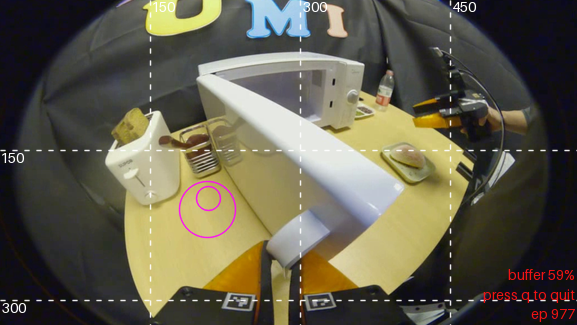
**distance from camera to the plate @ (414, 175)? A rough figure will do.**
I'd estimate 42 centimeters.

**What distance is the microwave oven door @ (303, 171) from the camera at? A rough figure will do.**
The depth is 10 centimeters.

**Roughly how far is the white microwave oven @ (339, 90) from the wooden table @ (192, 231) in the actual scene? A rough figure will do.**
55 centimeters

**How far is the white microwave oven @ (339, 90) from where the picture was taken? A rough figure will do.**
46 centimeters or so.

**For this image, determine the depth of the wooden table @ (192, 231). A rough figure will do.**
The depth is 31 centimeters.

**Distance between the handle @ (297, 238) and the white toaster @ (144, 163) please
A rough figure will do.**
Estimated: 34 centimeters.

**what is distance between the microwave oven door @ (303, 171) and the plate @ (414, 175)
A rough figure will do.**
About 48 centimeters.

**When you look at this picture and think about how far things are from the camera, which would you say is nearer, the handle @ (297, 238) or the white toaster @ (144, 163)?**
Looks like the handle.

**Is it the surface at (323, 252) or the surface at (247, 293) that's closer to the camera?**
It's the surface at (247, 293).

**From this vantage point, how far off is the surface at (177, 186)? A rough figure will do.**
Roughly 38 centimeters from the viewpoint.

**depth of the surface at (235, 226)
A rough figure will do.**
33 centimeters.

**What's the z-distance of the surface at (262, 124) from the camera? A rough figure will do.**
I'd say 13 centimeters.

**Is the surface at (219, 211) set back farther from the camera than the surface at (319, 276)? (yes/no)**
yes

